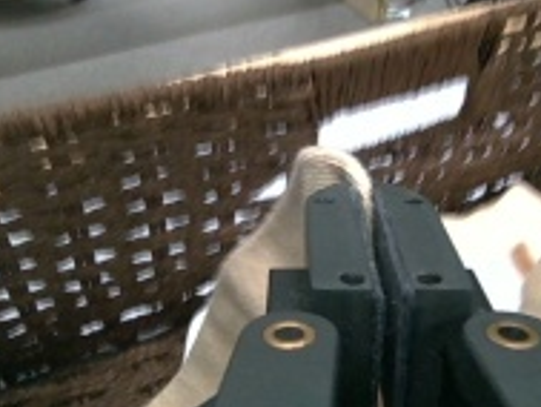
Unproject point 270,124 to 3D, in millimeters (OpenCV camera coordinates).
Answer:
(0, -29, 233)

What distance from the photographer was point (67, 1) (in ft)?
5.99

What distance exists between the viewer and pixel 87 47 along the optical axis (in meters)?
1.64

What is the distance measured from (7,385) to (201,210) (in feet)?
0.34

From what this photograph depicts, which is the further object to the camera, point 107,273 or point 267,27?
point 267,27

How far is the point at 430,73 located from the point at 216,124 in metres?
0.09

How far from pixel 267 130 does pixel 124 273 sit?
7.7cm

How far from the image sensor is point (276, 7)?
179.9 cm

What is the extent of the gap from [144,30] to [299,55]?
1.58 metres

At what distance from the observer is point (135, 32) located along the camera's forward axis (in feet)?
5.58

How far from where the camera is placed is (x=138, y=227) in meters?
0.23

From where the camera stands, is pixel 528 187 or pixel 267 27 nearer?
pixel 528 187

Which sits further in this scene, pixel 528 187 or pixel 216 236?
pixel 528 187

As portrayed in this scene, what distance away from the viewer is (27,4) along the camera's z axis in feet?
5.96

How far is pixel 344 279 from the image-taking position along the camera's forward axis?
0.275ft

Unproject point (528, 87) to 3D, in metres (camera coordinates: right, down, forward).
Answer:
(0.119, -0.054, 0.281)

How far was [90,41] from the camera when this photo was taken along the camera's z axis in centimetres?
166.8
